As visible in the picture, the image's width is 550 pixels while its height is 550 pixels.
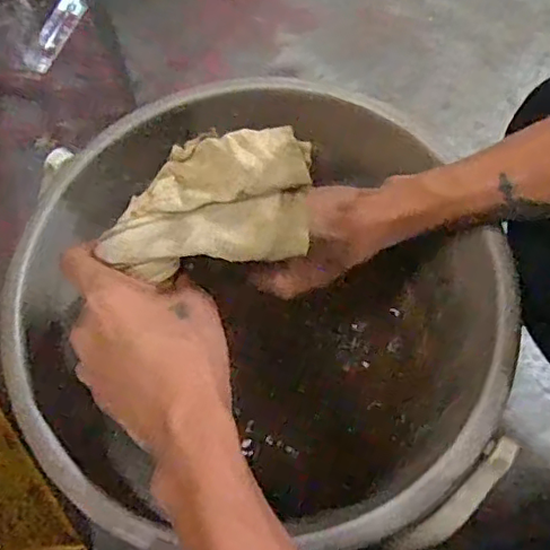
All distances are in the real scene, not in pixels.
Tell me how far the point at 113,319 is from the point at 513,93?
2.113ft

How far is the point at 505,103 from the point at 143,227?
591mm

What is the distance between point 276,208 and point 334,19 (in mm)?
605

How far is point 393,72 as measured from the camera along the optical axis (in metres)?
0.81

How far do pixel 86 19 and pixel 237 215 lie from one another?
65.2cm

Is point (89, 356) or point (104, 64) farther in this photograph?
point (104, 64)

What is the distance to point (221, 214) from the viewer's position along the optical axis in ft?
1.11

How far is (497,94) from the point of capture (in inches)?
31.18

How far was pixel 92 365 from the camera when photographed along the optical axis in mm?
338

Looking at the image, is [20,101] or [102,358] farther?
[20,101]

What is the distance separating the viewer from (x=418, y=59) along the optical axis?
0.81m

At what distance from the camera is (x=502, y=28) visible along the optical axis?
815 mm

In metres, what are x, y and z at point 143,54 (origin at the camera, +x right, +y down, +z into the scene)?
(-0.176, -0.295, 0.853)

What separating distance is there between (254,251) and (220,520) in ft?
0.43

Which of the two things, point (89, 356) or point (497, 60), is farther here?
point (497, 60)

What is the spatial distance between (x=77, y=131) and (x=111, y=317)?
1.816 ft

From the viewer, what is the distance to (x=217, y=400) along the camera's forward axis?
1.040ft

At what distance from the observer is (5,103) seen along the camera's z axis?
2.689 feet

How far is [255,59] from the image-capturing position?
838mm

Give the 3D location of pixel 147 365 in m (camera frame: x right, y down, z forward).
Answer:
(-0.065, 0.046, 0.325)

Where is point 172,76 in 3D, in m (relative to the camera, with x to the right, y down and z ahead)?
(-0.136, -0.264, 0.844)
